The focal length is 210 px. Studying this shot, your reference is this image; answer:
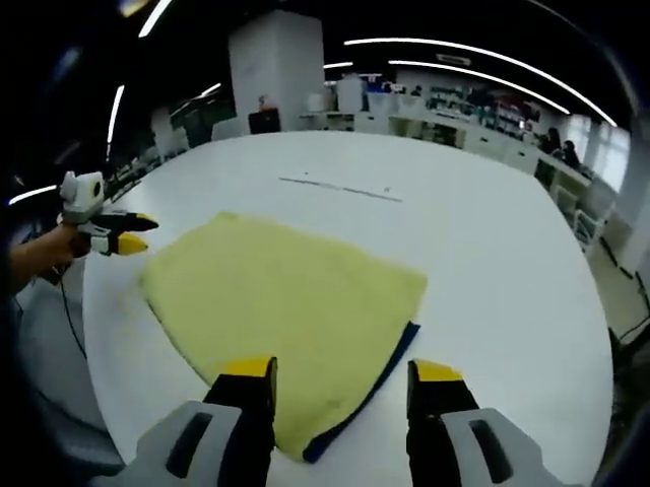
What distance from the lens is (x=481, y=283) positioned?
21.3 cm

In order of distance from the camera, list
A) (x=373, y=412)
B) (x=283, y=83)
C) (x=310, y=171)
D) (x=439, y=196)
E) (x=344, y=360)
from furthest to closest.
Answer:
(x=283, y=83), (x=310, y=171), (x=439, y=196), (x=344, y=360), (x=373, y=412)

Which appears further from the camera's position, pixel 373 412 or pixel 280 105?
pixel 280 105

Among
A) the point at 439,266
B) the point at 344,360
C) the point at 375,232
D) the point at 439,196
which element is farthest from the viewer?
the point at 439,196

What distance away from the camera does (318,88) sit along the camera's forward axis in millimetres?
2492

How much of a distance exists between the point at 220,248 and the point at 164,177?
987 millimetres

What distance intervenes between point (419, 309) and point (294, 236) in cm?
18.7

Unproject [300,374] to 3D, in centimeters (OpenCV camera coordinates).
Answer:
(-3.0, 9.3, 15.8)

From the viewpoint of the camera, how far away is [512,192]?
40.5cm

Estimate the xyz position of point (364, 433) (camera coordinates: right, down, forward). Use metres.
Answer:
(0.020, 0.126, 0.120)

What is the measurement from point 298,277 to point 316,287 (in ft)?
0.087

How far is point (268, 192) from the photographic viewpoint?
16.49 inches

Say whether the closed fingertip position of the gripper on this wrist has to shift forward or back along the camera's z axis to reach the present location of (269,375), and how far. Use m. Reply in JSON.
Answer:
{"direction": "back", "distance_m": 0.044}

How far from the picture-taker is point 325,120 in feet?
9.076

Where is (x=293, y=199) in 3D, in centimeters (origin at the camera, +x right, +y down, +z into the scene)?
(-8.1, -11.5, 38.2)

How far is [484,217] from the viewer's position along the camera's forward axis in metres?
0.314

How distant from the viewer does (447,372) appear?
8.0cm

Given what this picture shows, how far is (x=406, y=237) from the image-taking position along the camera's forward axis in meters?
0.280

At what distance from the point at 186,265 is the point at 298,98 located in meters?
3.048

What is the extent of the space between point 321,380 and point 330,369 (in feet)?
0.040

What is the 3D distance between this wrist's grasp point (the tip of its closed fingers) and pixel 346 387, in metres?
0.044

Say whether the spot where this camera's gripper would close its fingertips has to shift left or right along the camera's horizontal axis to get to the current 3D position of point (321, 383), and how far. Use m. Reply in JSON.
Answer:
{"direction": "left", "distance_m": 0.023}

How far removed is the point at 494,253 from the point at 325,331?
25.3cm

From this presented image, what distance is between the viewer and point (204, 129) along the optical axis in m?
3.886

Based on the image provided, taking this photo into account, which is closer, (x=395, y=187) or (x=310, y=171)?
(x=395, y=187)

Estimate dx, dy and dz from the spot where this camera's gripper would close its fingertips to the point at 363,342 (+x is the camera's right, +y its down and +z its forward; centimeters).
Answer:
(1.1, 1.3, 4.4)

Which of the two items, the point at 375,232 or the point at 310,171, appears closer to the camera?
the point at 375,232
